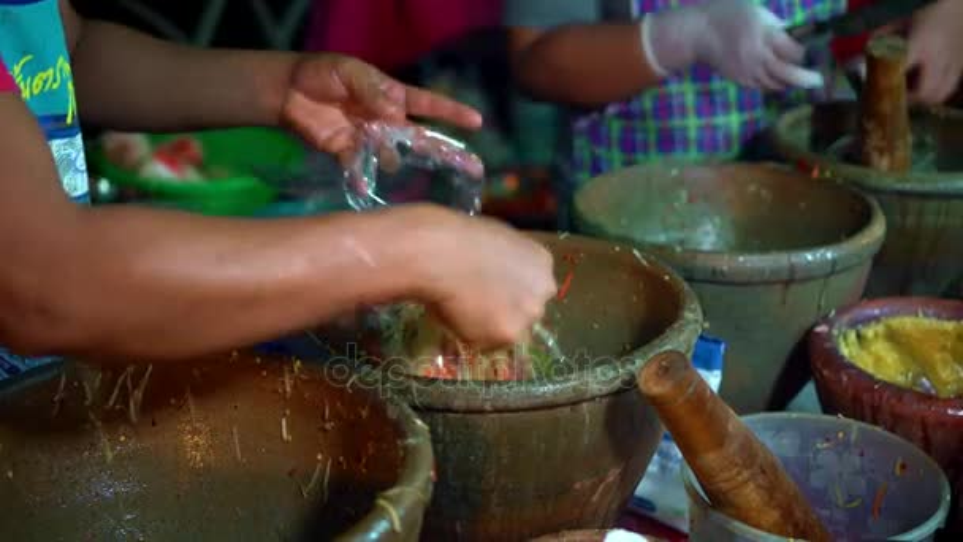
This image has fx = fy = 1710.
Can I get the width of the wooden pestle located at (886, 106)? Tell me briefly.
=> About 0.04 m across.
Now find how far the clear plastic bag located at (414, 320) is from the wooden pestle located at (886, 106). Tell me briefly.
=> Looks like 0.51 m.
